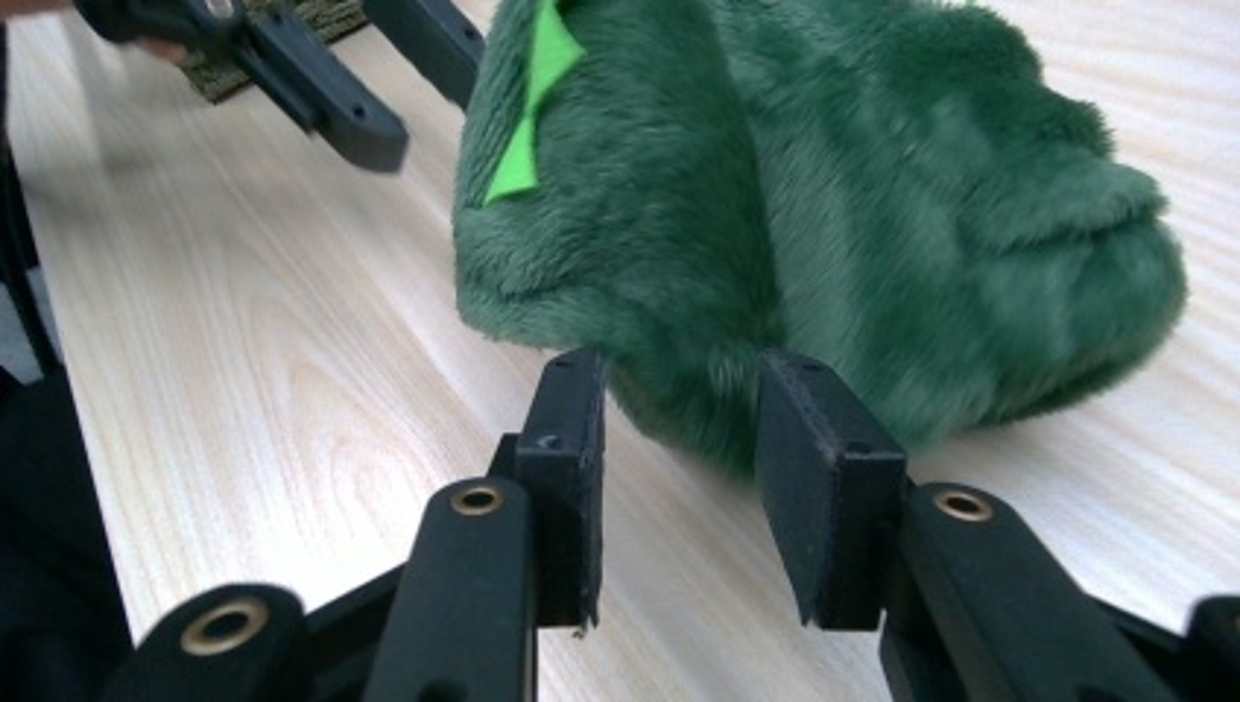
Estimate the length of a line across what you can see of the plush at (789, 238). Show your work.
Physical span ≈ 13.3 cm
Endpoints: (454, 238), (1174, 238)
Span in the image = 1174 − 454 = 720 px
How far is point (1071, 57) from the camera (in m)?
0.230
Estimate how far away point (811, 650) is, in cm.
13.9
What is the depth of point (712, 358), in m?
0.122
